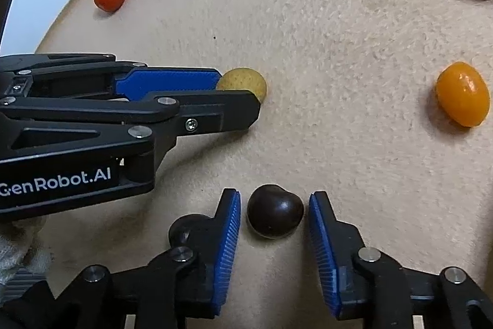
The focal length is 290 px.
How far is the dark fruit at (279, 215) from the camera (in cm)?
12.4
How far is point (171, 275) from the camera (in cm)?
6.8
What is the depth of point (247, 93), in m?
0.130
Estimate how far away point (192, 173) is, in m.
0.155
